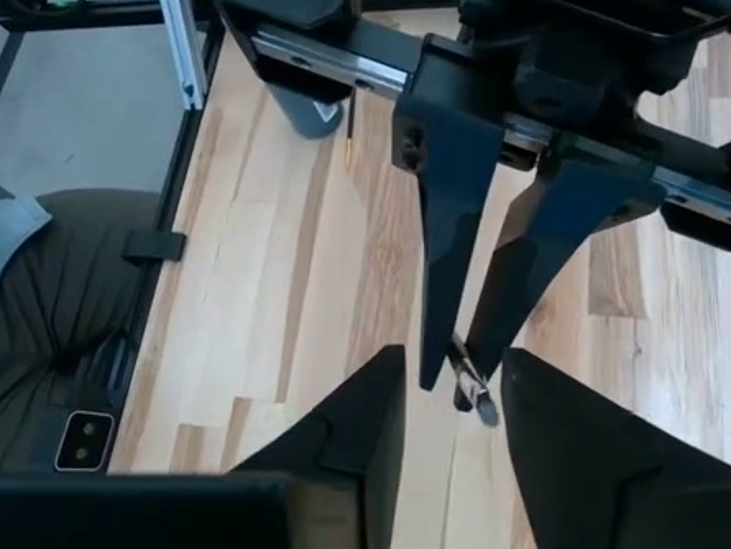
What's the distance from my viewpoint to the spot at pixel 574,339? 38 cm
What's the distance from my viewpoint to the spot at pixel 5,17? 62 cm
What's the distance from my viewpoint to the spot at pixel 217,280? 47 cm
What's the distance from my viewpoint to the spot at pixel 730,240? 18 cm
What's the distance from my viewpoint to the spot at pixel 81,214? 81 cm
